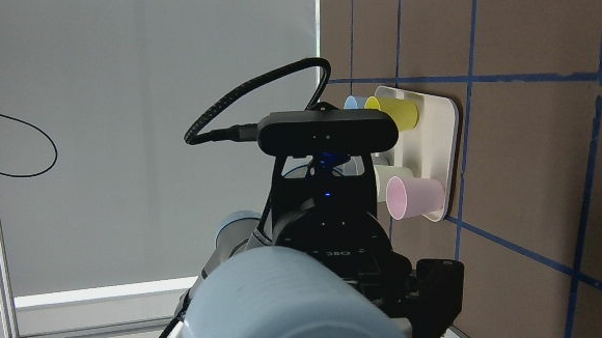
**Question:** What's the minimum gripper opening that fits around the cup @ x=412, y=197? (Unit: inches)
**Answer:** 2.6 inches

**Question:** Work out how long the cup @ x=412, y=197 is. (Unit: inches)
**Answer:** 4.0 inches

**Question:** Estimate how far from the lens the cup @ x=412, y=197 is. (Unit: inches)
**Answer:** 32.5 inches

